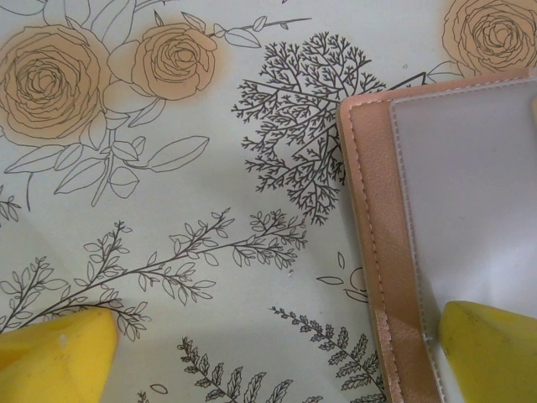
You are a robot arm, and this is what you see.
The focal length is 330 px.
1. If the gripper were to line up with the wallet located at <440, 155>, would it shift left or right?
Right
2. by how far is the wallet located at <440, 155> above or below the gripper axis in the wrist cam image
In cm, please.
Up by 4.2 cm
